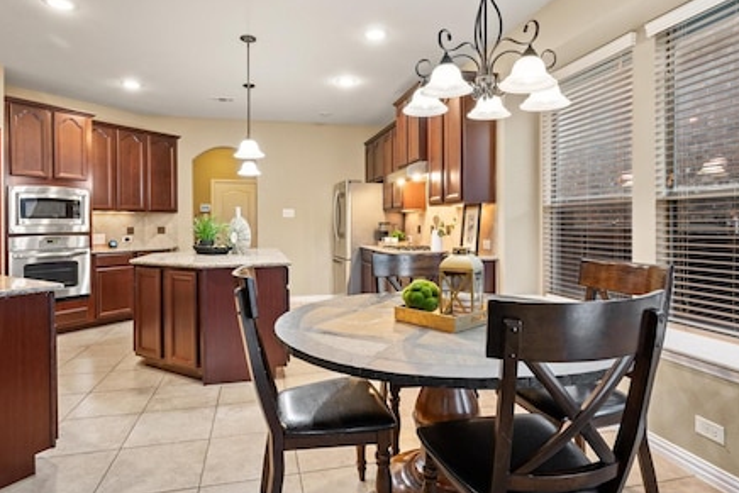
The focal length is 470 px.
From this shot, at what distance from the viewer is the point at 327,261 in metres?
7.21

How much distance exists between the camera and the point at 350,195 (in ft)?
20.8

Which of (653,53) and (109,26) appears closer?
(653,53)

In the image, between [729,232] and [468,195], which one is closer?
[729,232]

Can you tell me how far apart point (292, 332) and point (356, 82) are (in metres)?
3.77

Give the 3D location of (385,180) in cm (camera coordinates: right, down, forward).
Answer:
(20, -91, 642)

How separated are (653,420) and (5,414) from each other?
3.12m

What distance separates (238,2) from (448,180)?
7.11ft

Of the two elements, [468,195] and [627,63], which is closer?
[627,63]

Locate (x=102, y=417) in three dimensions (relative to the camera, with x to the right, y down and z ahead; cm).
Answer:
(-163, 104, 284)

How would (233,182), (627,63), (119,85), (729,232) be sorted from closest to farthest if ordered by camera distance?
(729,232) < (627,63) < (119,85) < (233,182)

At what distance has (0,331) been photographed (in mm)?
2034

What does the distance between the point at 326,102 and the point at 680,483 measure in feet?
16.0

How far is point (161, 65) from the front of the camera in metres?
4.26

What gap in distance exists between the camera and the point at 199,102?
18.4 feet

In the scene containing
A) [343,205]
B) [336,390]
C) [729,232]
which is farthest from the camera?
[343,205]

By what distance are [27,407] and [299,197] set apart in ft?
16.7

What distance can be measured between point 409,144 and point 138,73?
279 cm

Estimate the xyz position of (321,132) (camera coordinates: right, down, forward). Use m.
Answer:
(-0.75, -1.72, 7.05)

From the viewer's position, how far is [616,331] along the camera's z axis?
1130mm

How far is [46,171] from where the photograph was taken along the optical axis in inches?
186

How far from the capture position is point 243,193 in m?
8.73

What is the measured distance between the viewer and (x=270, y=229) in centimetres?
689
